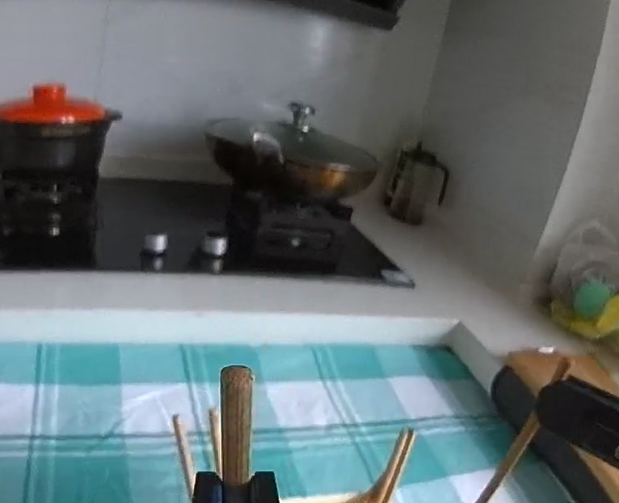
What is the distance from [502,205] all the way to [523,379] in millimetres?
468

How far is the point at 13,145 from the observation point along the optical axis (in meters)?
0.652

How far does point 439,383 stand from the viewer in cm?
69.0

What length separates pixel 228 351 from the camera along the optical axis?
0.622 m

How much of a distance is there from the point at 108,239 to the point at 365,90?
74.6 cm

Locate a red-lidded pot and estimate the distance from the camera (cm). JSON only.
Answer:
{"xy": [46, 128], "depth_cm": 65.1}

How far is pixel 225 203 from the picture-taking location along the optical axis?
3.225 ft

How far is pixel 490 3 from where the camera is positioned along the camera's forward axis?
3.366 feet

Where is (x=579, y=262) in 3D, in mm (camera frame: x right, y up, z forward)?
(517, 5, 859)

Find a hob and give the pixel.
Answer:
(170,228)

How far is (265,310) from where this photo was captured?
64.3 centimetres

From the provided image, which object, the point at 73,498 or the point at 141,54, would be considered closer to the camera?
the point at 73,498

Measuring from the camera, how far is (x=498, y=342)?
738mm

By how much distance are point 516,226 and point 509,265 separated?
0.268 ft

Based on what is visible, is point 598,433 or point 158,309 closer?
point 598,433

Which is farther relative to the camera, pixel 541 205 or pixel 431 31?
pixel 431 31

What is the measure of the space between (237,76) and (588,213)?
0.789 meters

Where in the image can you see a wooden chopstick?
[236,423]

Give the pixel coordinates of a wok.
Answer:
[291,147]

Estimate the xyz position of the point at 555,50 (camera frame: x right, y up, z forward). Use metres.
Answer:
(0.498, 0.423, 0.862)

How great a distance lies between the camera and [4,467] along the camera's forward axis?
0.368m
